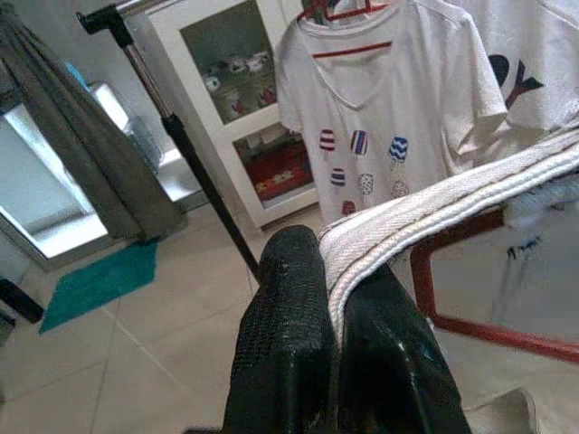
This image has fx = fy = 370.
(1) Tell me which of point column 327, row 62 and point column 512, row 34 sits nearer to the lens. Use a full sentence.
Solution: Of point column 327, row 62 and point column 512, row 34, the lower depth value goes to point column 512, row 34.
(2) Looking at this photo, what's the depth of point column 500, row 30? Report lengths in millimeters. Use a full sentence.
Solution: Looking through the camera, point column 500, row 30 is about 537 mm away.
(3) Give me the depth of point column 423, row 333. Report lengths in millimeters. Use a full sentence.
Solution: The range from the camera to point column 423, row 333 is 61 mm.
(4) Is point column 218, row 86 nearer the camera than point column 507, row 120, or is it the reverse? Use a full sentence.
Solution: The nearer to the camera, of point column 218, row 86 and point column 507, row 120, is point column 507, row 120.
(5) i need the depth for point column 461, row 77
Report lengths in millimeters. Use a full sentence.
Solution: Looking through the camera, point column 461, row 77 is about 526 mm away.
